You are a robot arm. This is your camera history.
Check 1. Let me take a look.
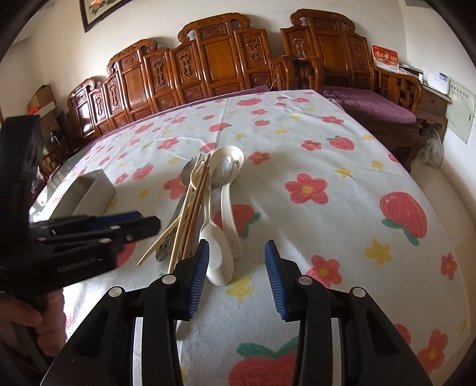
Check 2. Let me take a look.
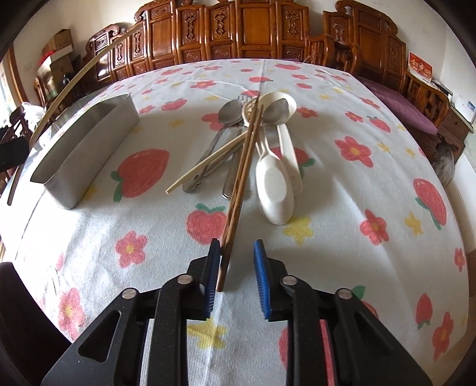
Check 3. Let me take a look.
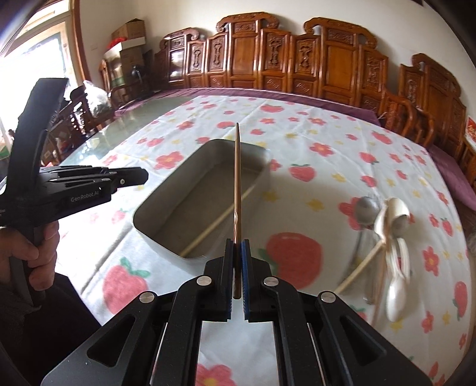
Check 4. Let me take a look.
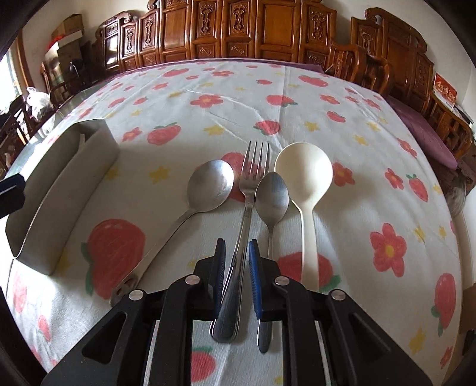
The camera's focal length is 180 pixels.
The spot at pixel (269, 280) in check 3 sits 0.080 m from the camera.
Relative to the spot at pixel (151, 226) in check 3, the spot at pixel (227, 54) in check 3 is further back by 0.875 m.
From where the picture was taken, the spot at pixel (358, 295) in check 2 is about 0.101 m away.
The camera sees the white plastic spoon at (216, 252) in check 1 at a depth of 0.159 m.
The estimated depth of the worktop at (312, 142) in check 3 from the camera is 0.390 m.
